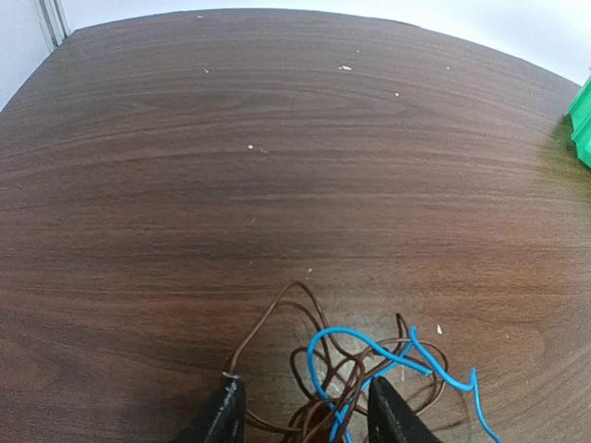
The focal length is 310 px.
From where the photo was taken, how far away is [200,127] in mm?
196

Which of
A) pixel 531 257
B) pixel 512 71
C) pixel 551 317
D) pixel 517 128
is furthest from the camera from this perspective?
pixel 512 71

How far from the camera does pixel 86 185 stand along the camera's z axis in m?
0.161

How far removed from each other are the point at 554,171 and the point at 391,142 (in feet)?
0.585

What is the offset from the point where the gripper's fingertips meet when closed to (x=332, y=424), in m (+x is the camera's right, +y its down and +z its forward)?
(0.011, 0.026, 0.017)

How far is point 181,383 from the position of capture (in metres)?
0.114

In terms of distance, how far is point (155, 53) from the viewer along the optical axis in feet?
0.835

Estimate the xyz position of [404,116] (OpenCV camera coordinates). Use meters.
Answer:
(0.081, -0.091, 0.228)

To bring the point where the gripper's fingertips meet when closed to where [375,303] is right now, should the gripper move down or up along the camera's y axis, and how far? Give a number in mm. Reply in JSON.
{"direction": "up", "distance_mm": 18}

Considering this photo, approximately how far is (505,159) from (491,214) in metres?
0.076

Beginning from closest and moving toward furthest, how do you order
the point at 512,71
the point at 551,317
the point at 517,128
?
the point at 551,317 → the point at 517,128 → the point at 512,71

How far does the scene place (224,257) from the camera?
148 millimetres

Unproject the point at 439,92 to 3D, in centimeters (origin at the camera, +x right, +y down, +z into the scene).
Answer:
(13.2, -13.4, 26.2)

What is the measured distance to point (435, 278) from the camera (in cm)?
15.4

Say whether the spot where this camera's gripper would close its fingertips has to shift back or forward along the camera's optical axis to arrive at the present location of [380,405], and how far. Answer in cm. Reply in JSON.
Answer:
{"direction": "back", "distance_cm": 1.8}

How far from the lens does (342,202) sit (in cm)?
17.4

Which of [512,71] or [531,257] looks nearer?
[531,257]

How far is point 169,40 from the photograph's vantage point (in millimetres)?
274

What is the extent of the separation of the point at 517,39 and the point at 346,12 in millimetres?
328

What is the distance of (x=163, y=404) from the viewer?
10.8 cm

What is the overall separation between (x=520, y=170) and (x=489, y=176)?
0.045 metres

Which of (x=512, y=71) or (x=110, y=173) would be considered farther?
(x=512, y=71)

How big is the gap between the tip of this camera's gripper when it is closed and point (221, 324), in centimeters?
5.4

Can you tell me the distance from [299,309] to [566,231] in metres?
0.221

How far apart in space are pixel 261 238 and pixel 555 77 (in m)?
0.631

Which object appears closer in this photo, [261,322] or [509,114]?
[261,322]

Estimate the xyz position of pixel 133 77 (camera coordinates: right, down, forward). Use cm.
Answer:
(-15.3, -13.7, 22.8)
